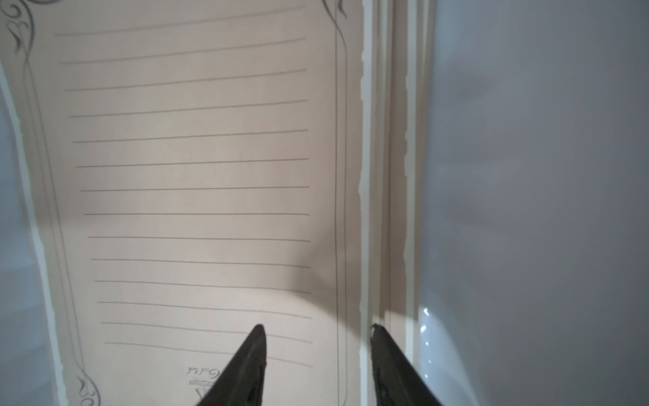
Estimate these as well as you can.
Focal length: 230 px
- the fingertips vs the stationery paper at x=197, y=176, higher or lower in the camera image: lower
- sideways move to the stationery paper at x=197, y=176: left: 0.059 m
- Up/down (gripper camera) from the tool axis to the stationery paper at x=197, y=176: up
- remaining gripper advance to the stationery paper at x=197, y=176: 0.042 m
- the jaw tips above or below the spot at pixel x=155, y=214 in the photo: below
